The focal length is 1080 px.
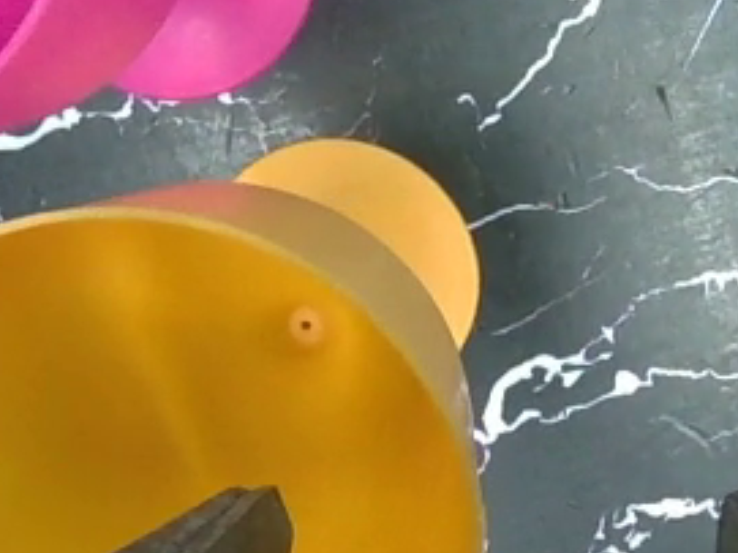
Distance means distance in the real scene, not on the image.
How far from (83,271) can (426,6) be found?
142mm

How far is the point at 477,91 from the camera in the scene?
11.10 inches

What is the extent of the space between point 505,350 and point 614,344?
0.099 ft

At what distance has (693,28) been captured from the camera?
0.891 ft

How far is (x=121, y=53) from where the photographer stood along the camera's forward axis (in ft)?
0.509

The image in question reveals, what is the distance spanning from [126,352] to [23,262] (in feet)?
0.111

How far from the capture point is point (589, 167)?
0.282 m

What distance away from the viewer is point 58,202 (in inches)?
11.86

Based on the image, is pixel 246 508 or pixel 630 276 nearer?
pixel 246 508

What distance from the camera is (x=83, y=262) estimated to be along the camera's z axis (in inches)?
6.59

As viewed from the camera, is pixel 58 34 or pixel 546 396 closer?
pixel 58 34

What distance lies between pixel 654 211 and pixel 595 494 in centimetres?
8.3

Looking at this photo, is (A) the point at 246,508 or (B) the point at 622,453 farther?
(B) the point at 622,453

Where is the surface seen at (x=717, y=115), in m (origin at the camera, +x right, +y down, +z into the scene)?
(0.091, -0.042, 0.275)

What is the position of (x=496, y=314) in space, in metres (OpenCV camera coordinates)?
(0.035, 0.010, 0.292)

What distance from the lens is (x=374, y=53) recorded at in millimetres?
284

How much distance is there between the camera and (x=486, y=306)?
0.958 ft
